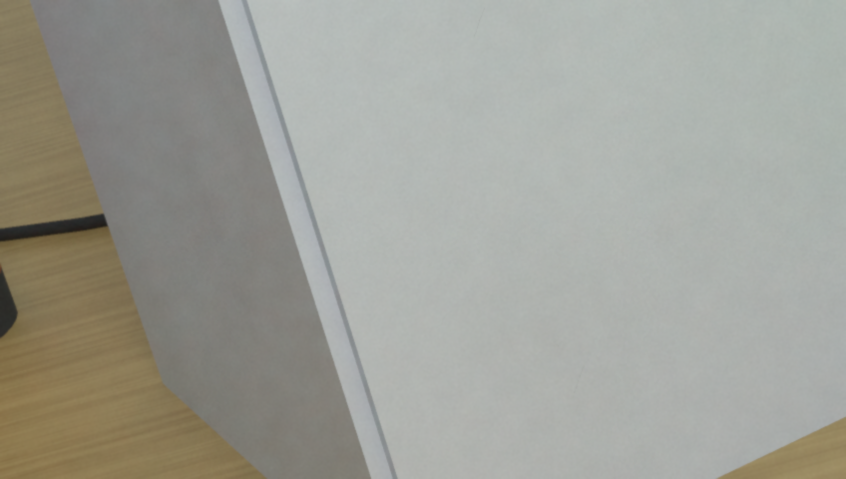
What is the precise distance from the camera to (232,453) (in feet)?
1.878

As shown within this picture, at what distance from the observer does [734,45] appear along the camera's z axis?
1.548ft

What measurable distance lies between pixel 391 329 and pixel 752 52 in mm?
92

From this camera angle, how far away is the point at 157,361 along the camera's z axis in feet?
2.043

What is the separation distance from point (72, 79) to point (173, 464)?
9.7cm

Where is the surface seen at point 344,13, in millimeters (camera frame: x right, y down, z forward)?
(-14, -41, 438)

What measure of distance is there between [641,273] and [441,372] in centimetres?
4.6

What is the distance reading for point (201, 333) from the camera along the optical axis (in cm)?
55.9

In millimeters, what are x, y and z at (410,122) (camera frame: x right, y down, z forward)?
(-2, -22, 448)

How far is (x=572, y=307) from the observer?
47.0 cm

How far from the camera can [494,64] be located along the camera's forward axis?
1.483ft

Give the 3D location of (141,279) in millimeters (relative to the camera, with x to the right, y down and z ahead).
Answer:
(-71, 10, 600)

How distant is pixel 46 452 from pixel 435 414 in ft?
0.571

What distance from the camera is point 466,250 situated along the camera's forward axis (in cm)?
45.8

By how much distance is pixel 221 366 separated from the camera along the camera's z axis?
551 mm

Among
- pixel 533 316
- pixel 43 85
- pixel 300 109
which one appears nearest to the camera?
pixel 300 109

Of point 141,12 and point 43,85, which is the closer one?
point 141,12

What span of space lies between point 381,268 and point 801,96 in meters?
0.095

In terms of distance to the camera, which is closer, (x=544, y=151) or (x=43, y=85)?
(x=544, y=151)

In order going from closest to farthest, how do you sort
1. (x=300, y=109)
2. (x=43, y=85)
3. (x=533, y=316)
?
(x=300, y=109) → (x=533, y=316) → (x=43, y=85)

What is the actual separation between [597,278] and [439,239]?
0.117 ft

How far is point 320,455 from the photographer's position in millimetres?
496
